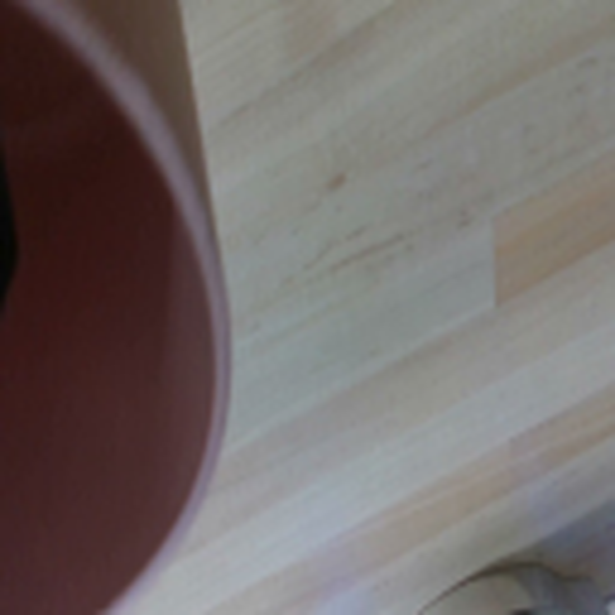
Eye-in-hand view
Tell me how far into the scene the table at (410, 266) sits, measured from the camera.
Close to 21.4 cm.

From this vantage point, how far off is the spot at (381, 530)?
Approximately 29.5 cm.

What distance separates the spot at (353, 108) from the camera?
The spot at (353, 108) sits about 17.7 cm away.

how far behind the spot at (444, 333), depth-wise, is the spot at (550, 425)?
The gap is 5.1 cm.

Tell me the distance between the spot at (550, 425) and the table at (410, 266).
I get 12.0 cm.

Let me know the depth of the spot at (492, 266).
About 22.5 cm.

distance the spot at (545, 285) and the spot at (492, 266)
approx 2.9 cm

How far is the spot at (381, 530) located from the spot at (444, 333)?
About 9.7 cm, straight-line.

